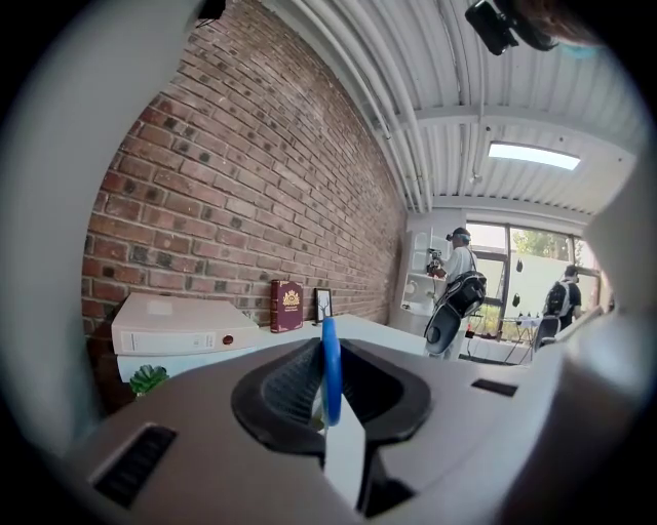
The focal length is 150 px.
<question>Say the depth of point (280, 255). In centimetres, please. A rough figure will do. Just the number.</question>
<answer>70</answer>
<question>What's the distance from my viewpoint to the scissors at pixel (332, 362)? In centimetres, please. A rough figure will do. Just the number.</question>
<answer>8</answer>
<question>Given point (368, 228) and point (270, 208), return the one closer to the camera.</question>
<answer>point (270, 208)</answer>
